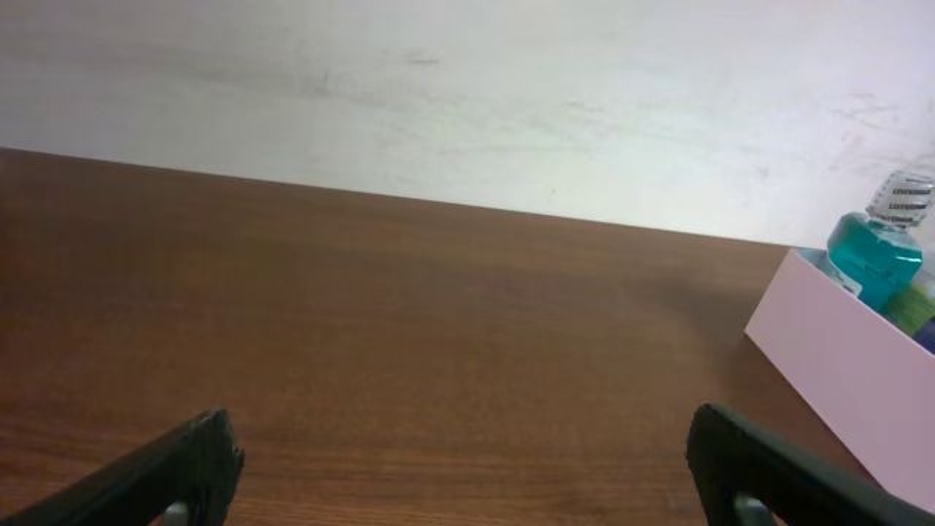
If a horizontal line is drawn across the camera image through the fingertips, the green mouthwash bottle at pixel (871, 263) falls above it.
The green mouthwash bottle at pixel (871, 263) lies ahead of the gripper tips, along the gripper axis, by 243 millimeters.
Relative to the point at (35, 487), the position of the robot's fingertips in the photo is higher.
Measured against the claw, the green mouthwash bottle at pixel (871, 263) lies right.
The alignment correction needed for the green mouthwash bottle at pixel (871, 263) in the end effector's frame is 299 millimeters right and 81 millimeters down.
